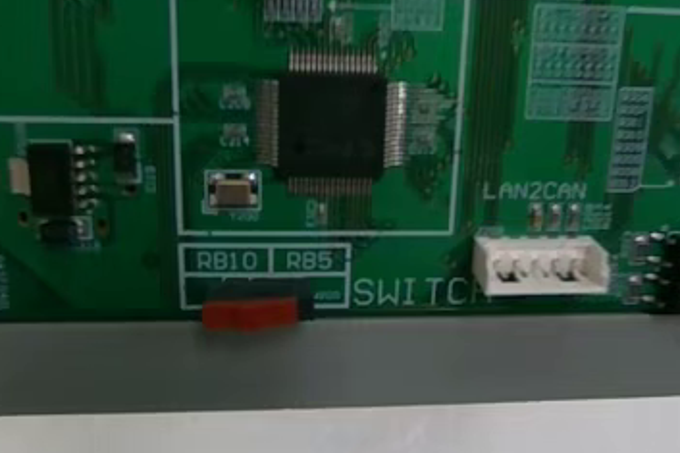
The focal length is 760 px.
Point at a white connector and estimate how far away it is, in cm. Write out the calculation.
Location: (544, 266)
Edges: (472, 266), (609, 266)
Size in the image = 609 − 472 = 137 px
Actual size ≈ 1.4 cm
Distance from the camera = focal length × actual size / size in the image = 760 × 1.4 / 137 = 7.8 cm
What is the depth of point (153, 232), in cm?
7.2
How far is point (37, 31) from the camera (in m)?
0.066
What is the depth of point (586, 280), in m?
0.077
